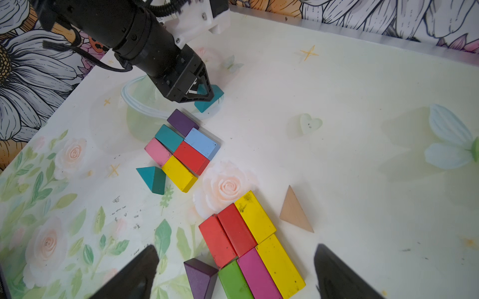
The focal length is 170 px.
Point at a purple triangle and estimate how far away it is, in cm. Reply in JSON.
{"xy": [200, 280], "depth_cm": 20.5}
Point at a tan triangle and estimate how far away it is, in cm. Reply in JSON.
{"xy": [296, 212], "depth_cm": 20.4}
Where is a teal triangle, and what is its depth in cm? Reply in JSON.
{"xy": [152, 179], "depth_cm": 27.1}
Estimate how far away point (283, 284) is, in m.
0.19
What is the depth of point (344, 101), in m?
0.26
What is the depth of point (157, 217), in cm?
27.7
